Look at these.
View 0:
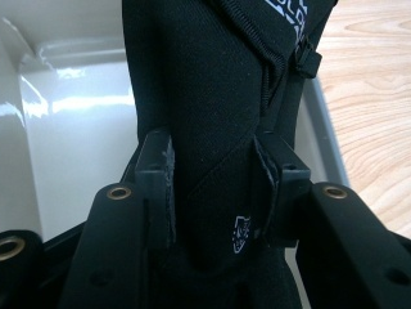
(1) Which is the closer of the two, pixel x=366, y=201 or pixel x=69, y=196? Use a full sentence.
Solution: Comparing pixel x=366, y=201 with pixel x=69, y=196, the nearer to the camera is pixel x=69, y=196.
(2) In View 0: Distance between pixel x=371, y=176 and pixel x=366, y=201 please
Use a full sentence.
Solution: In the real scene, pixel x=371, y=176 and pixel x=366, y=201 are separated by 2.6 cm, point to point.
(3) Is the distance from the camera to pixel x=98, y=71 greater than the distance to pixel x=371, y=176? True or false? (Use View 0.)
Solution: false
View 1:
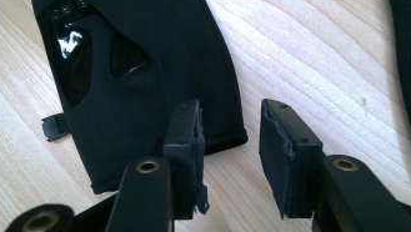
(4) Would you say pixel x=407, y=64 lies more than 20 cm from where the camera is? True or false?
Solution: false
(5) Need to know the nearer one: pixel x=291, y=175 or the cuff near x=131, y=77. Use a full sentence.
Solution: In this photo, of pixel x=291, y=175 and the cuff near x=131, y=77, the one closer to the camera is pixel x=291, y=175.
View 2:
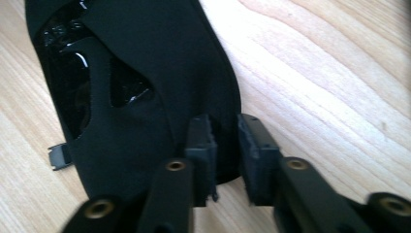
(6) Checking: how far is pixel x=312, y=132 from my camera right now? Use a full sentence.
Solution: Along the camera's viewing axis, pixel x=312, y=132 is 10.9 cm out.
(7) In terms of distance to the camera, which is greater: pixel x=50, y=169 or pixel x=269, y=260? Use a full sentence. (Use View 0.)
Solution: Comparing pixel x=50, y=169 with pixel x=269, y=260, the object at greater depth is pixel x=50, y=169.
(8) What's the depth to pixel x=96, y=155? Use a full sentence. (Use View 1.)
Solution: Measured from the camera, pixel x=96, y=155 is 13.3 cm away.
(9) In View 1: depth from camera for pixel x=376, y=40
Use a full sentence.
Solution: The camera sees pixel x=376, y=40 at a depth of 15.1 cm.
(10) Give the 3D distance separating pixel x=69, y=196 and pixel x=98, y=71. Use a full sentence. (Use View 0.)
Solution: Going straight from pixel x=69, y=196 to pixel x=98, y=71 covers 10.3 cm.
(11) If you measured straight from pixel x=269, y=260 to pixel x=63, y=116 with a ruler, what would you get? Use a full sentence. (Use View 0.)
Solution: Pixel x=269, y=260 and pixel x=63, y=116 are 18.8 cm apart.
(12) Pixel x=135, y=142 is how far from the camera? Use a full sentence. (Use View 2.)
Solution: Pixel x=135, y=142 is at a depth of 8.8 cm.
